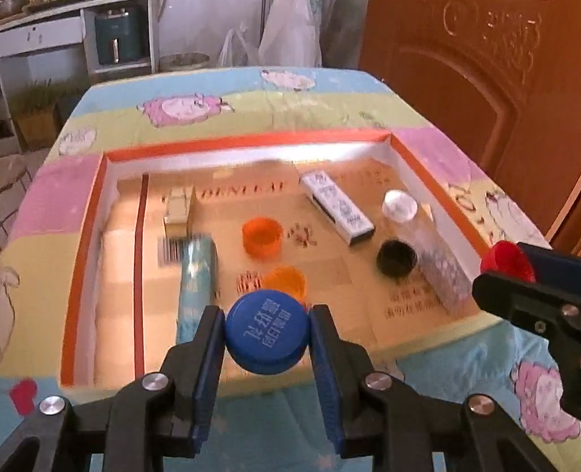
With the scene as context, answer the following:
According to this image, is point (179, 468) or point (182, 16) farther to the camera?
point (182, 16)

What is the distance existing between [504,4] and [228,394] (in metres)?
0.78

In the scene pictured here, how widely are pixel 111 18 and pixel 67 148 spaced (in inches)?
55.63

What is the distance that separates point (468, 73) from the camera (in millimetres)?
640

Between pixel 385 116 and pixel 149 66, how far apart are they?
4.712ft

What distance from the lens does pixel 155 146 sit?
29.6 centimetres

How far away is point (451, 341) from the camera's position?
213mm

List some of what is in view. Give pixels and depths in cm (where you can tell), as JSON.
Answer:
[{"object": "wooden door", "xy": [497, 17], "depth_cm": 50.7}, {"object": "light blue tube", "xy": [194, 283], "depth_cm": 21.3}, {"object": "black cap", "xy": [397, 258], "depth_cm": 24.9}, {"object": "clear bottle", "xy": [424, 244]}, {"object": "blue bottle cap", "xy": [269, 331], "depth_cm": 11.1}, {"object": "white box", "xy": [335, 212], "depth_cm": 27.2}]

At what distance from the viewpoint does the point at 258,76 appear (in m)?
0.54

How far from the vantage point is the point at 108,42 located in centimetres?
130.9

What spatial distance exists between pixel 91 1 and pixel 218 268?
1.54 metres

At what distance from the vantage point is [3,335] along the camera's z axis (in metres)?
0.17

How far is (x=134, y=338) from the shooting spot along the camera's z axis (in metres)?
0.19

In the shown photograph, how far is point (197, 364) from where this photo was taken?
86 millimetres

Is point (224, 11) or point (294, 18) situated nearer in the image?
point (294, 18)

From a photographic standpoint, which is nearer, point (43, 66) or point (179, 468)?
point (179, 468)

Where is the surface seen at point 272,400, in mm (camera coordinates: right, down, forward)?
(-9, 93, 180)

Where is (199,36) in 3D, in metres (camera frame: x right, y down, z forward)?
(-0.514, -1.155, 1.721)
